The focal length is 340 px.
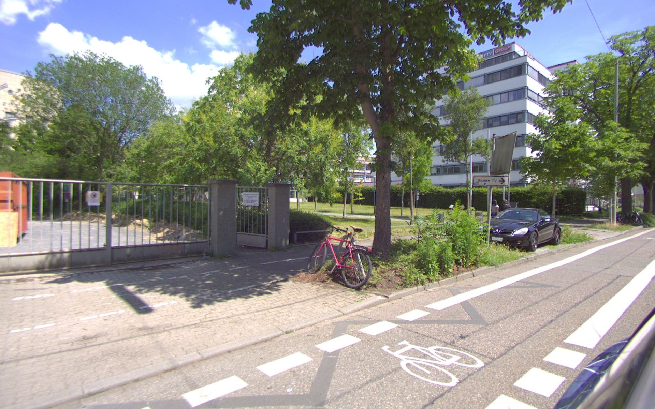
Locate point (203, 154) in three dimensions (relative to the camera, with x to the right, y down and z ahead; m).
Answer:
(-5.47, -2.03, 15.46)

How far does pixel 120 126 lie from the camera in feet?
115

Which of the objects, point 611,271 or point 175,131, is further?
point 175,131

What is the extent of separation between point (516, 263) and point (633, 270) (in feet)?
7.48

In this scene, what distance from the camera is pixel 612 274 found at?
23.4ft

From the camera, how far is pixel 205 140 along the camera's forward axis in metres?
13.3

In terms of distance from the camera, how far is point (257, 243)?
10.4 m

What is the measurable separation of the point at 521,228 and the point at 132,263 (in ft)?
36.1

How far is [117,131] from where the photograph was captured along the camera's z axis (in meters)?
28.8

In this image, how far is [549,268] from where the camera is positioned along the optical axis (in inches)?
313

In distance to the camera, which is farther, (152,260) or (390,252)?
(152,260)

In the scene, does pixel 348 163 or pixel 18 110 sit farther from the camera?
pixel 18 110

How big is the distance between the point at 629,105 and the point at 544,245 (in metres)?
20.7

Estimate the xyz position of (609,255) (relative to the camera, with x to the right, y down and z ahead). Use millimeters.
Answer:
(8420, 1549, 9957)

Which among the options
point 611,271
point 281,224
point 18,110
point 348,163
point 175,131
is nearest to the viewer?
point 611,271

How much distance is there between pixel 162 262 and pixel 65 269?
1837 millimetres

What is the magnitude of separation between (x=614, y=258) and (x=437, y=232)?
19.3ft

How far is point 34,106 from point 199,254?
94.4 feet

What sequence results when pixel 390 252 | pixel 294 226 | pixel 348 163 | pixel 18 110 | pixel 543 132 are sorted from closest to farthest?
1. pixel 390 252
2. pixel 294 226
3. pixel 543 132
4. pixel 348 163
5. pixel 18 110

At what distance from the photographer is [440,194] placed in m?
47.3

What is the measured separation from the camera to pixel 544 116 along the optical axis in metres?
14.7

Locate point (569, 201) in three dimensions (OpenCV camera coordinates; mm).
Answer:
(26310, 76, 36120)

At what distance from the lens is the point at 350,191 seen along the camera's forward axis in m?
16.6
